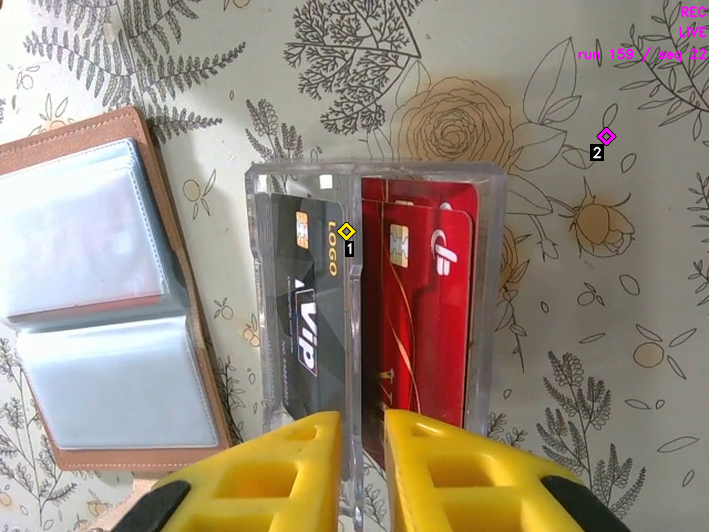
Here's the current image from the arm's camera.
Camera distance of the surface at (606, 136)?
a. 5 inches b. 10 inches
a
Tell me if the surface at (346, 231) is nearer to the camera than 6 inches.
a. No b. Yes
b
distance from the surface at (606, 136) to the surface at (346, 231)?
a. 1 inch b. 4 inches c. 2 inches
b
